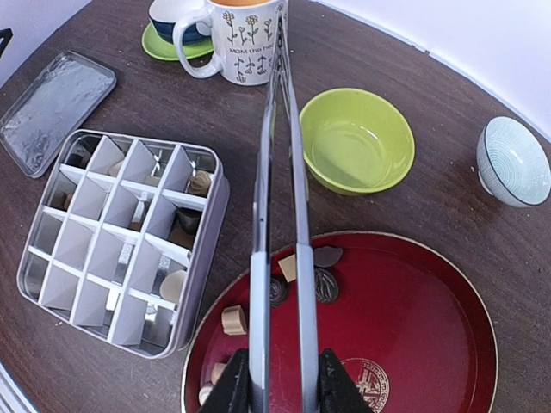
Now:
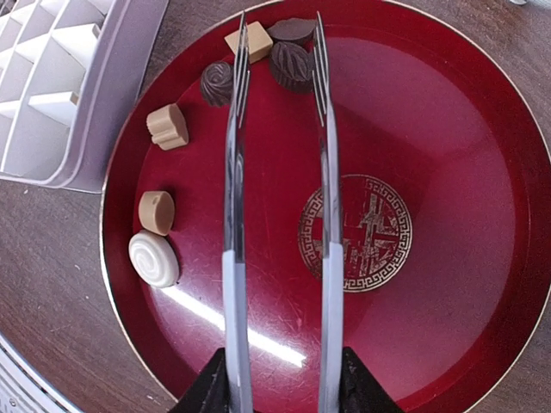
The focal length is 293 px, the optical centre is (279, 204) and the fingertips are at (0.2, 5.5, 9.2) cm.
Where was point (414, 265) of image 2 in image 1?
[388, 410]
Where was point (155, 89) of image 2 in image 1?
[229, 294]
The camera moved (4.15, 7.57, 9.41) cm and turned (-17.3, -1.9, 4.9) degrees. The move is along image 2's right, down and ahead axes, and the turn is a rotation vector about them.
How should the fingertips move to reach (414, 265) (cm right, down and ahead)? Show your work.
Same point in image 1: (388, 410)
Lens distortion: too large to triangulate
Depth by eye ~ 16.6 cm
Right of the camera ~ 8.4 cm
Down from the camera ~ 3.8 cm
From the fingertips = (right, down, depth) - fingertips = (8.4, 3.8, 16.6) - (0.2, 5.5, 9.2) = (8.2, -1.7, 7.4) cm
If I closed now, would that point be between the fingertips? no
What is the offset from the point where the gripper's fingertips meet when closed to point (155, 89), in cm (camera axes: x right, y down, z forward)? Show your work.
Same point in image 1: (229, 294)
Lens distortion: too large to triangulate
Depth by eye ~ 15.5 cm
Right of the camera ~ -7.4 cm
Down from the camera ~ -6.8 cm
From the fingertips = (right, down, depth) - fingertips = (-7.4, -6.8, 15.5) - (0.2, 5.5, 9.2) = (-7.6, -12.3, 6.3) cm
If I closed now, would that point be between the fingertips? no
